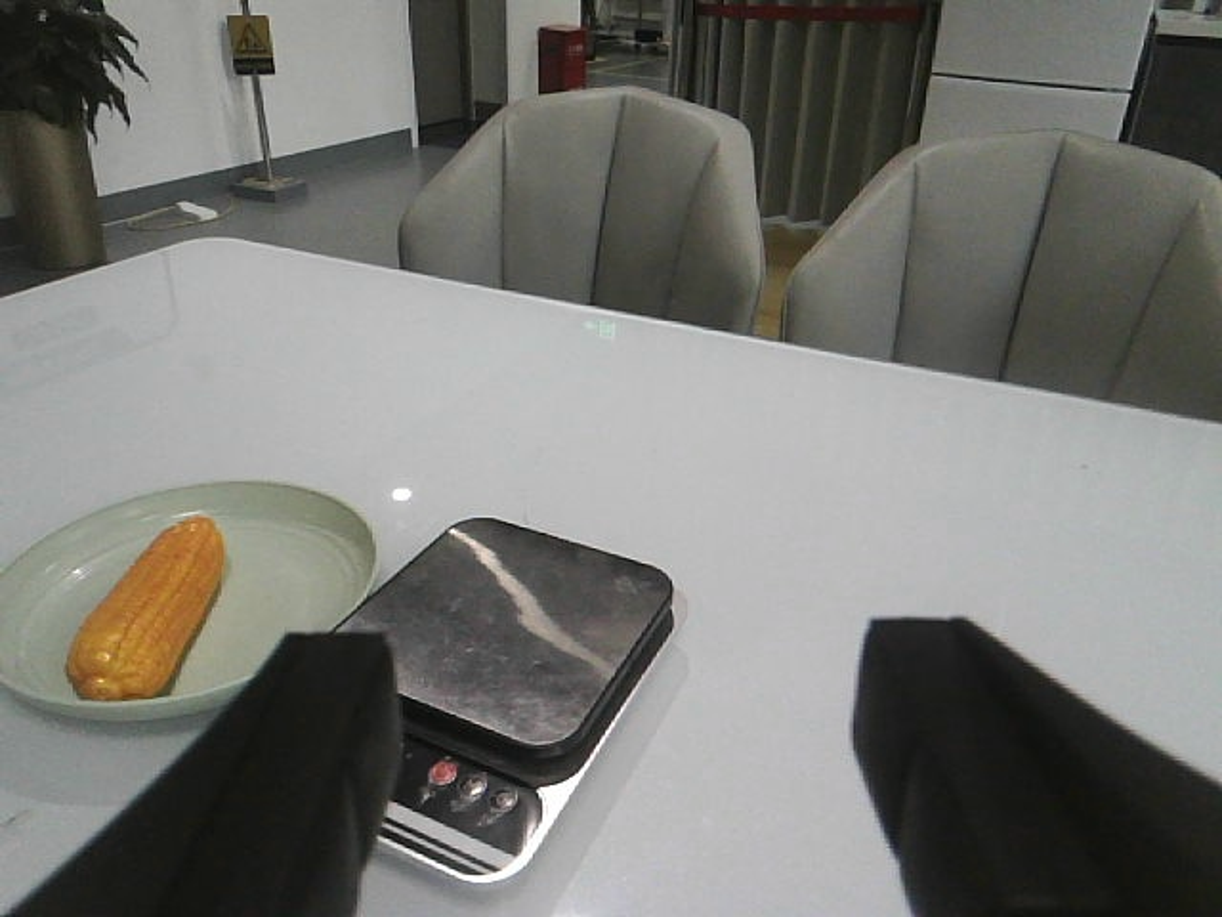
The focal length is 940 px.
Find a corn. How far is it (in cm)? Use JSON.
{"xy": [128, 648], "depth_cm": 42.9}
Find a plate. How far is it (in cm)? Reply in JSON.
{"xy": [298, 549], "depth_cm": 56.2}
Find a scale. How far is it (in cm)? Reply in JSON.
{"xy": [524, 635], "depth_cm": 44.9}
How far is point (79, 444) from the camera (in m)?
0.68
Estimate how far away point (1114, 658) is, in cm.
50.8
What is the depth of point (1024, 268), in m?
1.07
